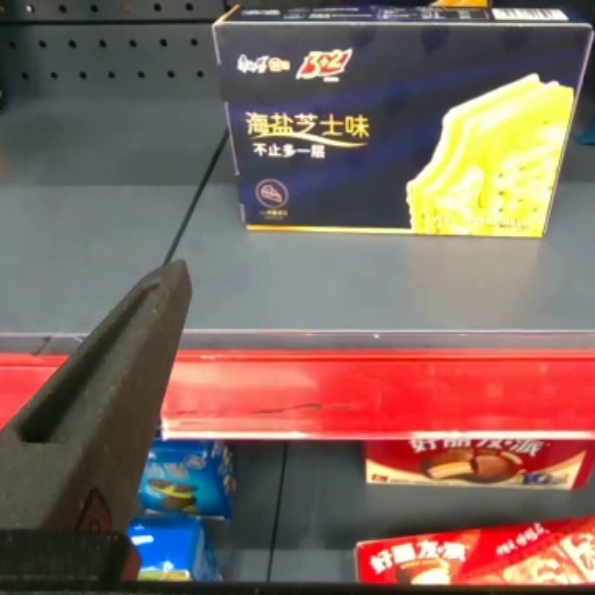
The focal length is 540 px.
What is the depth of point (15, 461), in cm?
7.0
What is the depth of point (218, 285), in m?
0.27
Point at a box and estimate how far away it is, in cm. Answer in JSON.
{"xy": [400, 104], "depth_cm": 27.6}
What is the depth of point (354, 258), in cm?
29.7
